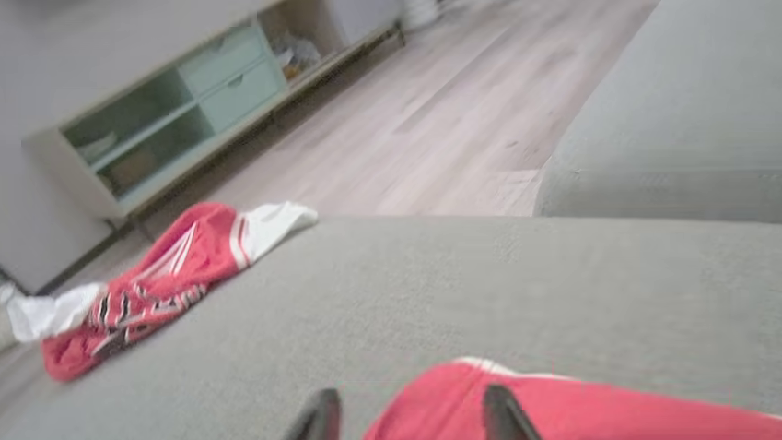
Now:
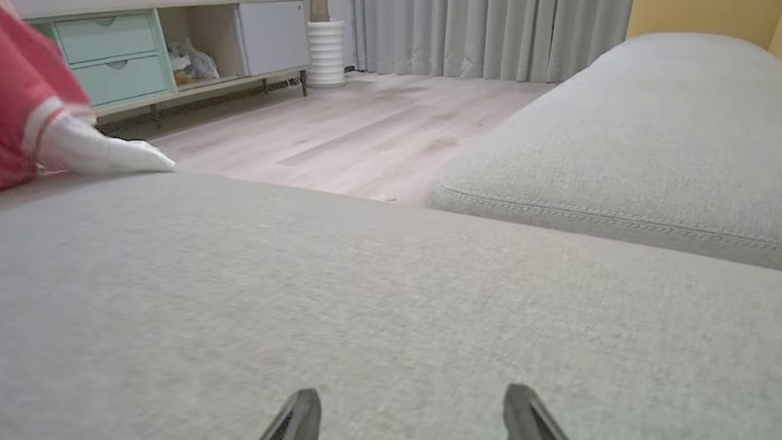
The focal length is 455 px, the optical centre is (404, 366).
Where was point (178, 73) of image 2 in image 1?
[285, 69]
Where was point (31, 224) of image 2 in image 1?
[233, 320]
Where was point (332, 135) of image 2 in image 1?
[438, 83]
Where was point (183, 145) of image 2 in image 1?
[305, 141]
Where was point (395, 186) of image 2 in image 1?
[513, 126]
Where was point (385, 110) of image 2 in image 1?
[488, 34]
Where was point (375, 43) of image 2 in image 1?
out of view
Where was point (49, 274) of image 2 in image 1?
[261, 377]
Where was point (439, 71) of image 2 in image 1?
out of view
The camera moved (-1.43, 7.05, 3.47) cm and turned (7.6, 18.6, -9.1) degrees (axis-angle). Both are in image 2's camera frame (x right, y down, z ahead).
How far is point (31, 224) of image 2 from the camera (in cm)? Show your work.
Match in image 1: (233, 320)
Lens distortion: too large to triangulate
Depth by eye ~ 29.7 cm
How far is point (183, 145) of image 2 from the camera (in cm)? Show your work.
Match in image 1: (305, 141)
Lens distortion: small
With the camera's turn undone = (305, 141) rotated by (-7.6, -18.6, 9.1) degrees = (181, 165)
Parallax in y = 165 - 145 = 20 px
Pixels from centre = 165 - 366 = -201 px
Depth = (focal length * move down - pixels from centre * move ahead) / parallax = (455 * 7.05 - (-201) * 3.47) / 20 = (3207.75 - (-697.47)) / 20 = 3905.22 / 20 = 195.3 cm
